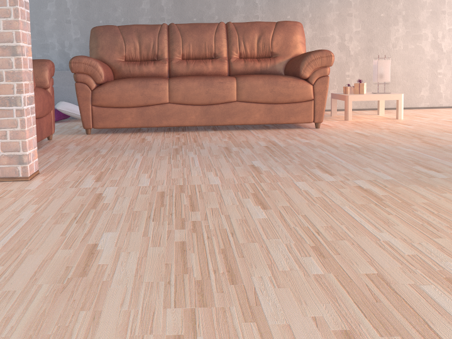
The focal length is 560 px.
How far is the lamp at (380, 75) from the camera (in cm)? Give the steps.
Opposite edges: (385, 58), (384, 92)
Physical span ~ 33.6 cm
Apparent span = sqrt((385 - 384)**2 + (92 - 58)**2) = 34 px
Distance from the camera = focal length * physical span / apparent span = 560 * 33.6 / 34 = 553.4 cm
